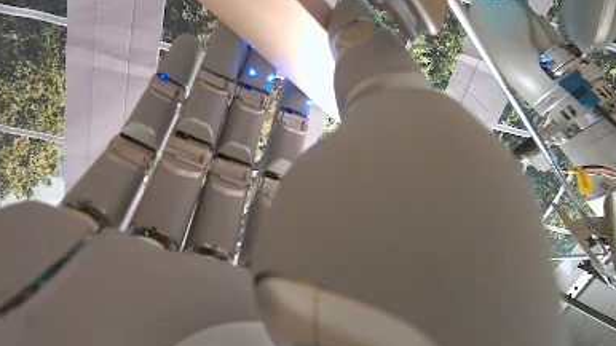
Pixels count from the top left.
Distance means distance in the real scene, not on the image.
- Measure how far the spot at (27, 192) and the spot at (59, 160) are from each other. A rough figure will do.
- approx 0.10 m
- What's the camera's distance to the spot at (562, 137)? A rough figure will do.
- Approximately 0.32 m.
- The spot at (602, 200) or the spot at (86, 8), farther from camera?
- That's the spot at (86, 8).
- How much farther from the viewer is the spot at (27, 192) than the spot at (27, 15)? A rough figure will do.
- It's 0.12 m farther away.
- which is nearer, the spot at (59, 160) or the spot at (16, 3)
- That would be the spot at (16, 3).
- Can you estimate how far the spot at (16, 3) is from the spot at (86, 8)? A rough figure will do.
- My estimate is 0.11 m.
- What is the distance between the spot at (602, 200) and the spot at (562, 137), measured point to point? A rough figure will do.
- ~0.05 m
